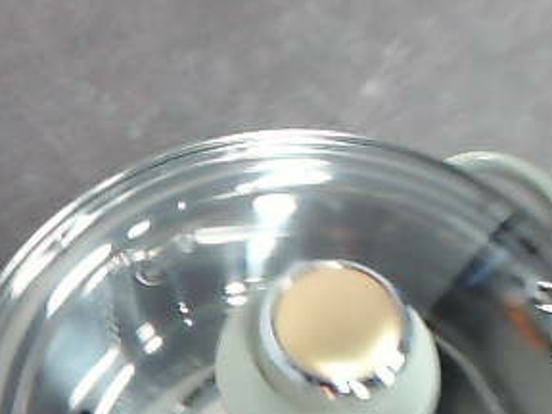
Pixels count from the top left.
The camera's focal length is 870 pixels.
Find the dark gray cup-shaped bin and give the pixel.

not in this picture

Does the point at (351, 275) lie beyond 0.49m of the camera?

no

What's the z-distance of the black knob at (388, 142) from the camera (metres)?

not found

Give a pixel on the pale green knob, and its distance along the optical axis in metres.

(332, 367), 0.251m

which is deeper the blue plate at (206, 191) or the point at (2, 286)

not in view

